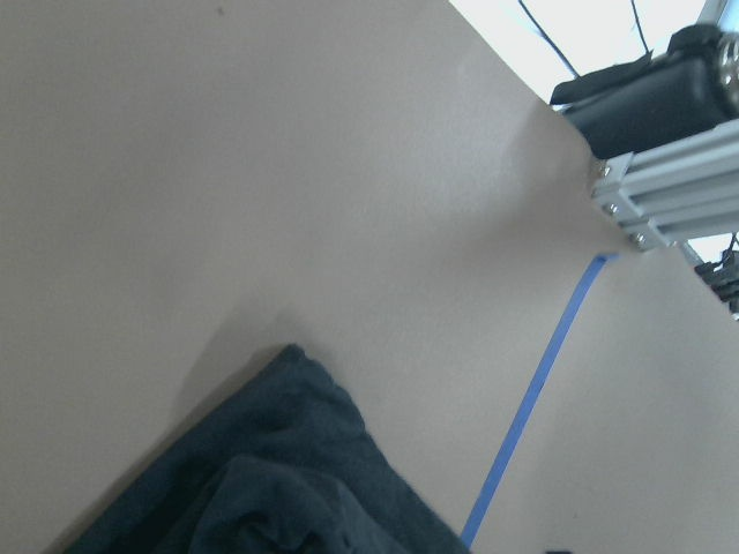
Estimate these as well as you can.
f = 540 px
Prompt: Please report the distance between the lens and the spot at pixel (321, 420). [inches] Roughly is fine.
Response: Approx. 10 in.

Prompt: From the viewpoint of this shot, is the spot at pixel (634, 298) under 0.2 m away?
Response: No.

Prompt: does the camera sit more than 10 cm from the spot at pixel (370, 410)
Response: Yes.

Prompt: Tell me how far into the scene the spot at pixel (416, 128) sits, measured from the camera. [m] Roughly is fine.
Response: Approx. 0.32 m.

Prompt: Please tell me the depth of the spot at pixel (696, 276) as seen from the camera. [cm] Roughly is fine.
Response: Approx. 43 cm.

